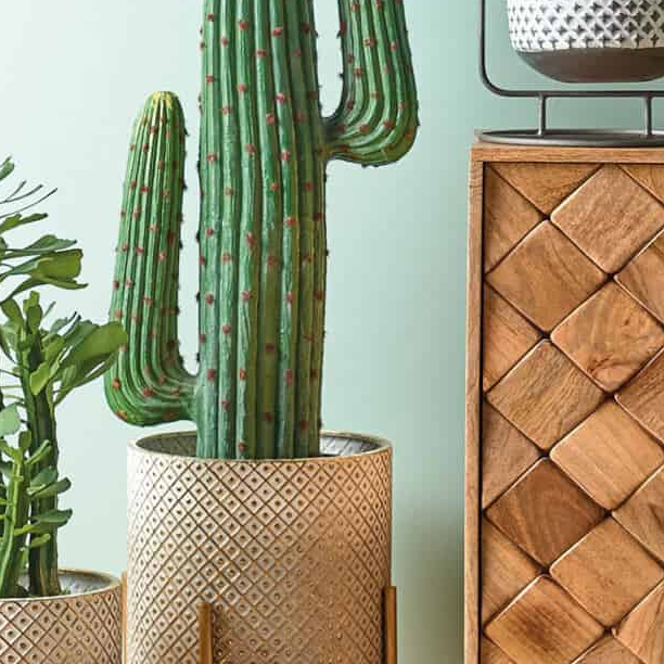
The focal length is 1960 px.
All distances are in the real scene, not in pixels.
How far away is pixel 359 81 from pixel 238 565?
22.2 inches

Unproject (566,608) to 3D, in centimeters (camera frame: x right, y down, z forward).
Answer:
(25, 30, 210)

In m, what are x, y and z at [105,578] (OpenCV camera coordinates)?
(-0.26, 0.28, 2.26)

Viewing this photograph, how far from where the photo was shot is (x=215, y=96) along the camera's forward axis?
2201 mm

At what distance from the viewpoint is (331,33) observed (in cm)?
245

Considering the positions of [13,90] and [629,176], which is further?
[13,90]

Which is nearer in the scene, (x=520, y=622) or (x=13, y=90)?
(x=520, y=622)

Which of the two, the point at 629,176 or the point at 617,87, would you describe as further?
the point at 617,87

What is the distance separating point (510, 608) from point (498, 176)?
18.3 inches

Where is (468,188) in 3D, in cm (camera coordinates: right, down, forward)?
(16, -17, 233)

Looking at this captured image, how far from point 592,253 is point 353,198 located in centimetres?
51

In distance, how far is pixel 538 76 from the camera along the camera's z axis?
2.44 metres

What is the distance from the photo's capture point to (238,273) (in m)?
2.21

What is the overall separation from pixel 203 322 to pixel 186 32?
17.6 inches

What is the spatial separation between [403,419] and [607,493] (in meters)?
0.49

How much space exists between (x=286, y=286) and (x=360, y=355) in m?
0.33

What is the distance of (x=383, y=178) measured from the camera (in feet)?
8.19

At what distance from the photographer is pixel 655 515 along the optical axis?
2.08 metres

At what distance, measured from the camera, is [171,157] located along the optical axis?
226 cm

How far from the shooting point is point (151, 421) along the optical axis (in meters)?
2.32

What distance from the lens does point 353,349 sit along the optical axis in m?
2.52
